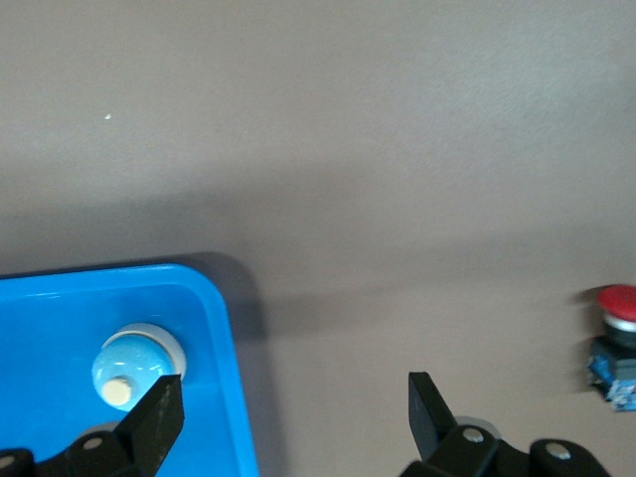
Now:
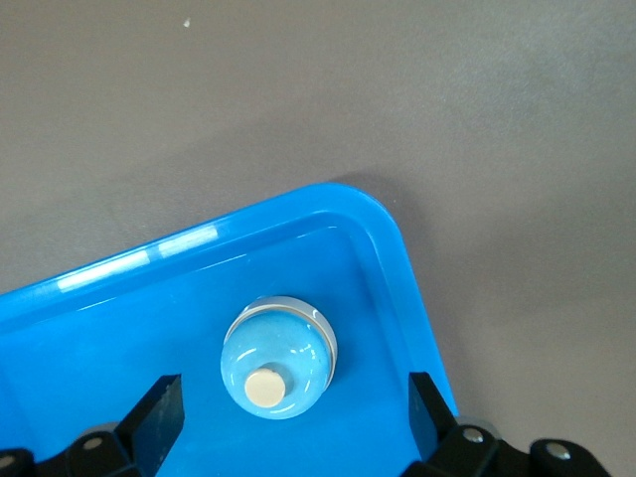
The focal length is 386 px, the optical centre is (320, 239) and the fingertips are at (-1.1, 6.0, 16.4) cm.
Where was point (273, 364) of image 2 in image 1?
[126, 376]
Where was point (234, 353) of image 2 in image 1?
[101, 362]
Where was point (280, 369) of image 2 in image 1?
[130, 380]
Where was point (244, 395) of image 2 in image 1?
[103, 393]
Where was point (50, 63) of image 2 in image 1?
out of view
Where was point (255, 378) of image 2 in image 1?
[111, 384]
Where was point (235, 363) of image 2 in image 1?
[101, 369]
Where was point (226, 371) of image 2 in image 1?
[94, 373]
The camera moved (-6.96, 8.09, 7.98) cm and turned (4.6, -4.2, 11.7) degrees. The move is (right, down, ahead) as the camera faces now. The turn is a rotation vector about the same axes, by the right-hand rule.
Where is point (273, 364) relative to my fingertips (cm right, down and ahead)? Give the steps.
Match in image 1: (126, 376)
Lens distortion: small
With the camera's turn undone = (126, 376) rotated by (-4.6, 4.2, -11.7) degrees = (188, 441)
Parallax in x = 188 - 273 = -85 px
Pixels from centre = 188 - 320 = -132 px
Depth = (focal length * move right - pixels from centre * move ahead) / parallax = (386 * (-6.96) - (-132) * 7.98) / (-85) = (-2686.56 - (-1053.36)) / (-85) = -1633.2 / (-85) = 19.2 cm
Right of the camera = (x - centre x) * depth / focal length = (273 - 320) * 19.2 / 386 = -2.3 cm
Down from the camera = (y - centre y) * depth / focal length = (364 - 239) * 19.2 / 386 = 6.2 cm
From the fingertips = (right, down, depth) - fingertips = (-2.3, 6.2, 19.2) - (-1.1, 6.0, 16.4) = (-1.2, 0.2, 2.8) cm
Would closing now pinch that exact spot? no
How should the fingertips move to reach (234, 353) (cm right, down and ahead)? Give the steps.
Match in image 1: (101, 362)
Lens distortion: small
With the camera's turn undone = (101, 362) rotated by (-4.6, 4.2, -11.7) degrees = (162, 431)
Parallax in y = 431 - 353 = 78 px
Pixels from centre = 431 - 239 = 192 px
Depth = (focal length * move down - pixels from centre * move ahead) / parallax = (386 * 8.09 - 192 * 7.98) / 78 = (3122.74 - 1532.16) / 78 = 1590.58 / 78 = 20.4 cm
Right of the camera = (x - centre x) * depth / focal length = (234 - 320) * 20.4 / 386 = -4.5 cm
Down from the camera = (y - centre y) * depth / focal length = (353 - 239) * 20.4 / 386 = 6.0 cm
From the fingertips = (right, down, depth) - fingertips = (-4.5, 6.0, 20.4) - (-1.1, 6.0, 16.4) = (-3.4, 0.0, 4.0) cm
Would closing now pinch that exact spot? no
